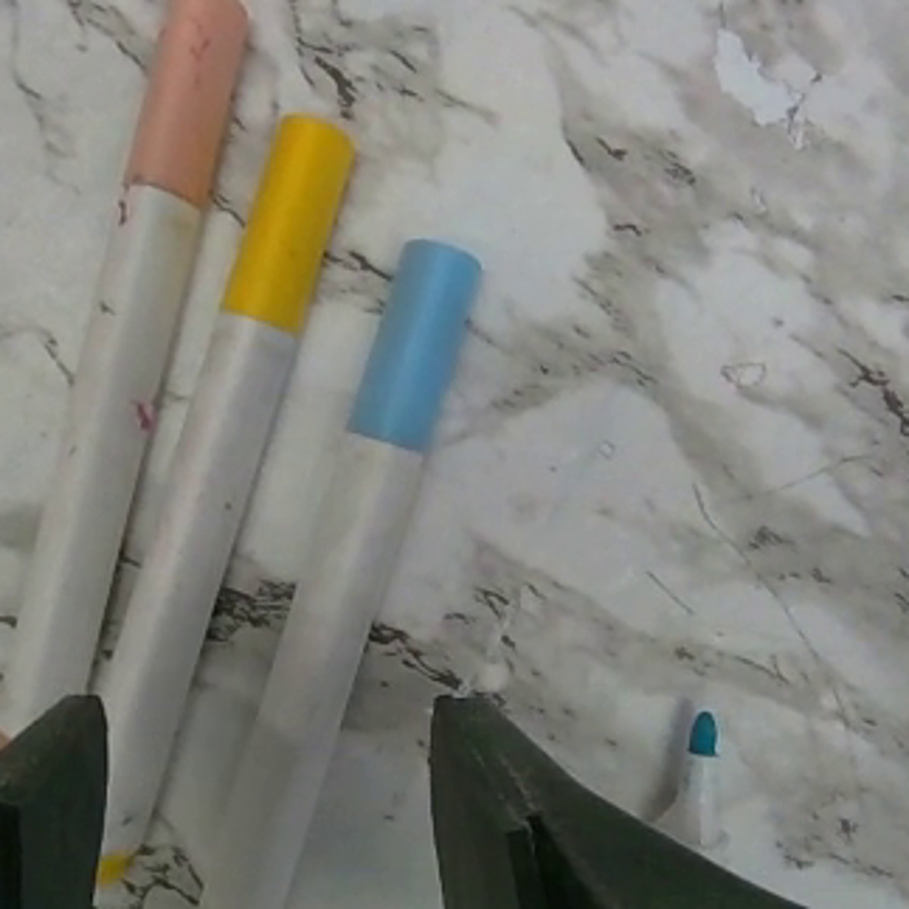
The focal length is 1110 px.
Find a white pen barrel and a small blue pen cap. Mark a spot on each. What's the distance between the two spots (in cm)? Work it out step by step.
White pen barrel: pixel (249, 361), depth ~ 16.5 cm
Small blue pen cap: pixel (417, 341), depth ~ 16.4 cm
Difference across the image ~ 2.5 cm
Depth difference = 16.5 - 16.4 = 0.1 cm
Total distance = sqrt(difference across the image**2 + depth difference**2) = sqrt(2.5**2 + 0.1**2) = 2.5 cm
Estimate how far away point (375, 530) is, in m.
0.168
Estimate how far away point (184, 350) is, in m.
0.173
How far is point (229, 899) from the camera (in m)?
0.180
